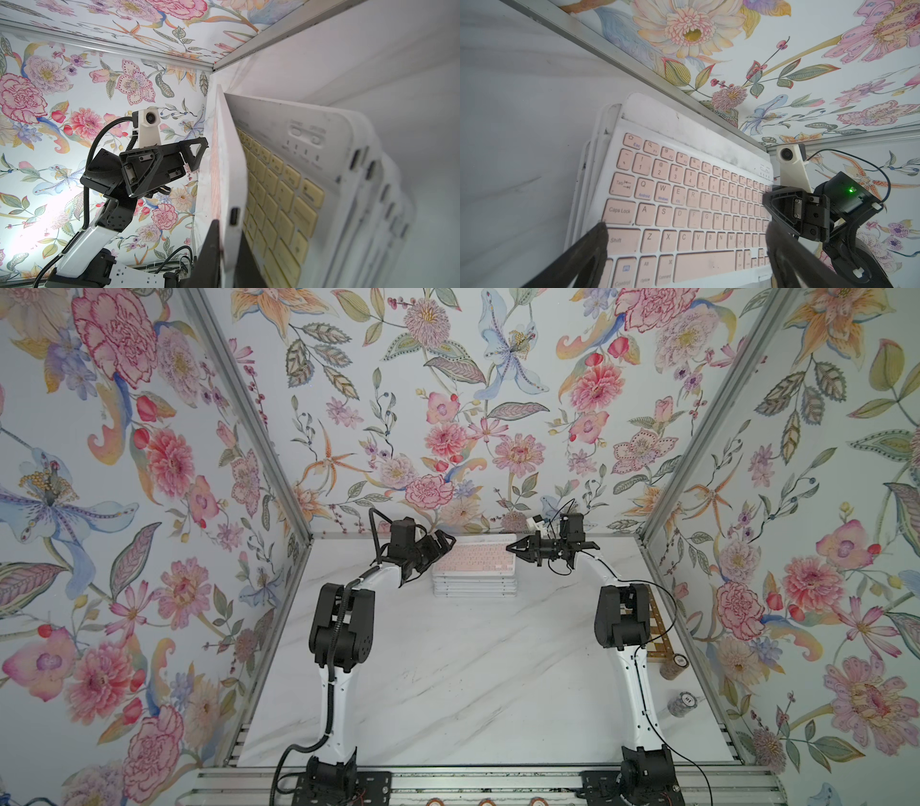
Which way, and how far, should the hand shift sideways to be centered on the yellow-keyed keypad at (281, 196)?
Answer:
Right 0.037 meters
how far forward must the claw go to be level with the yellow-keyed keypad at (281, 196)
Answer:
0.019 meters
